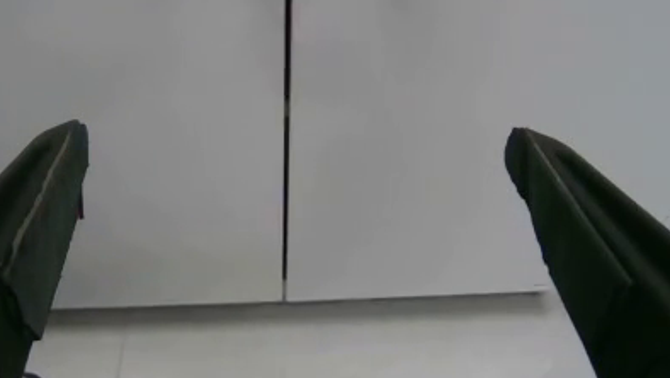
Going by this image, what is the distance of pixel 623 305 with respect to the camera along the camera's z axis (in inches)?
3.62

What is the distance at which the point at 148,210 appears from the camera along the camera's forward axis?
46.5cm

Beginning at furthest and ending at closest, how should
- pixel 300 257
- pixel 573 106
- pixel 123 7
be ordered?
pixel 300 257, pixel 573 106, pixel 123 7

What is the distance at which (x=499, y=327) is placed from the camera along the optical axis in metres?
0.682

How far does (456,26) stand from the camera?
34.1 centimetres

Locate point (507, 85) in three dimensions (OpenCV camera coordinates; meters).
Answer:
(0.112, -0.069, 0.383)

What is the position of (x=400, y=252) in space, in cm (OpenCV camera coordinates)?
(6.0, 6.0, 54.7)

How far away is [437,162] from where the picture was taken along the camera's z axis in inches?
17.43

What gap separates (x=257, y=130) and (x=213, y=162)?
0.166ft

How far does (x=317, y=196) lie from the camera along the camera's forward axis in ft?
1.522

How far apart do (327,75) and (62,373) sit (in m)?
0.491

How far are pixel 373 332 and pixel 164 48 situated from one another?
44.4cm

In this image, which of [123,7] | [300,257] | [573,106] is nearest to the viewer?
[123,7]

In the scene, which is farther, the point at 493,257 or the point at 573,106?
the point at 493,257

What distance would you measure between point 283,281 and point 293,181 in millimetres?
172

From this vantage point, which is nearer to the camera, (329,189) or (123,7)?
(123,7)

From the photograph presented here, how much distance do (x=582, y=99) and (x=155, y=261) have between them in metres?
0.387

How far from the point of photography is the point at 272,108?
15.01 inches

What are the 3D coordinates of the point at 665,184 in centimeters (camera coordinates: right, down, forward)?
(26.1, -0.5, 48.3)

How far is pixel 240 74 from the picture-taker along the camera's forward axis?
1.169 ft

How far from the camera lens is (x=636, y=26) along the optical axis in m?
0.350

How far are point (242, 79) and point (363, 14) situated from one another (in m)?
0.089

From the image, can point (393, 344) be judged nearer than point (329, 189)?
No
